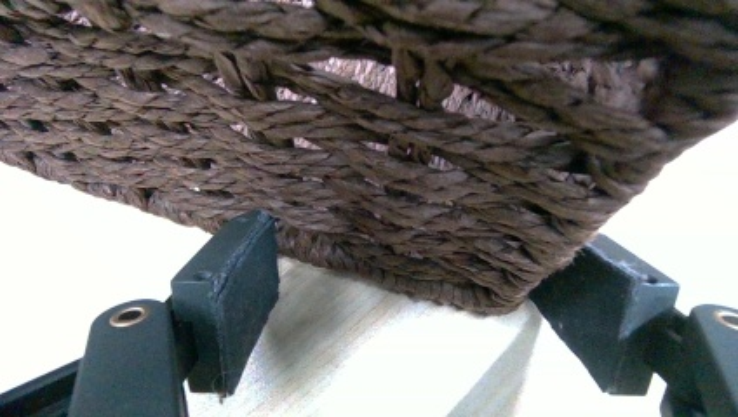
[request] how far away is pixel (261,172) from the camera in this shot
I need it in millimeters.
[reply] Roughly 88 mm.
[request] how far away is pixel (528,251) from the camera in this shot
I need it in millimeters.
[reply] Roughly 76 mm.
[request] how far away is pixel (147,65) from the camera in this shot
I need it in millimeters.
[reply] Roughly 72 mm.
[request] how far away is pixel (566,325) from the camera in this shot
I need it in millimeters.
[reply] Roughly 76 mm.
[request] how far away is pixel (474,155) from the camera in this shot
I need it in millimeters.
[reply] Roughly 66 mm.
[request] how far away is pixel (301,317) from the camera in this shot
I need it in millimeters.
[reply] Roughly 104 mm.
